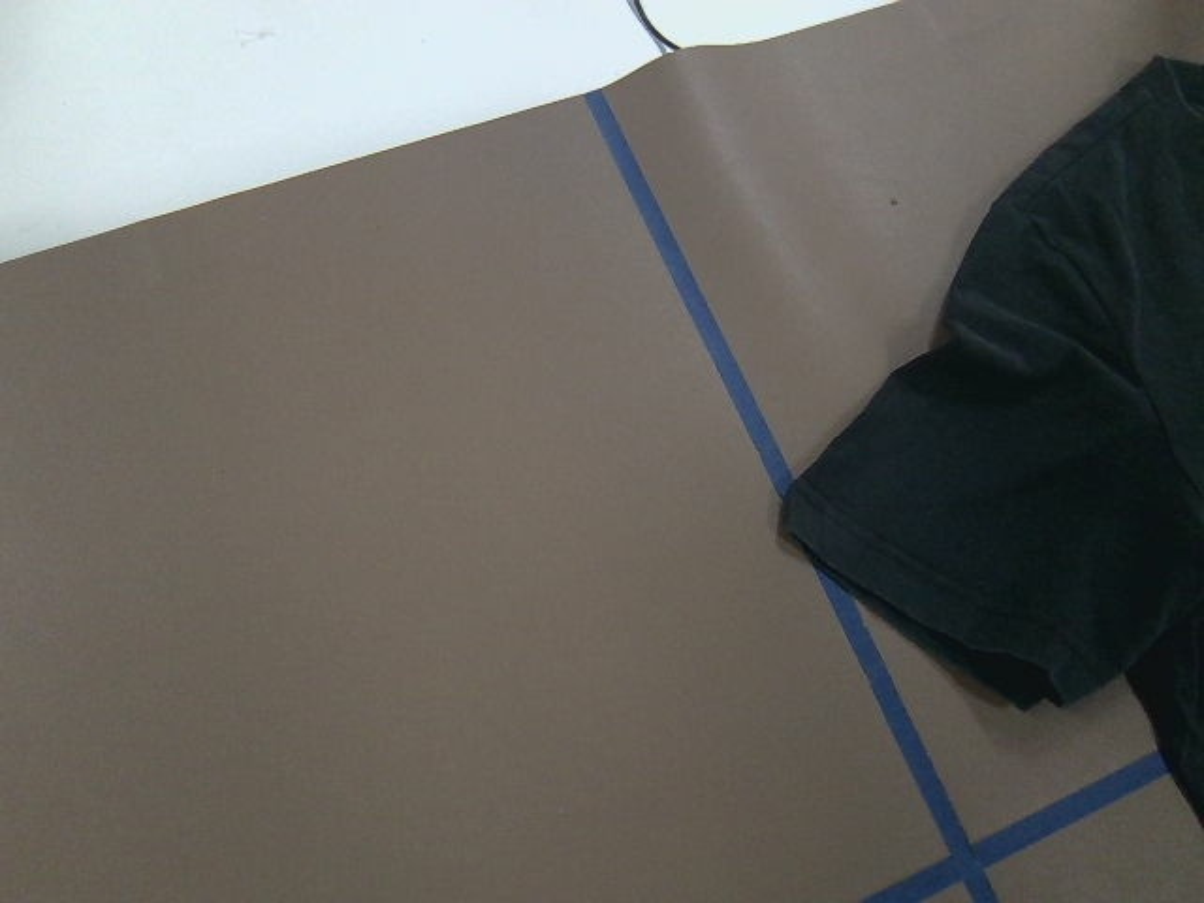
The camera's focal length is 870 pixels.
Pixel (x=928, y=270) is 0.0 cm above the table.
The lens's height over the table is 37.9 cm.
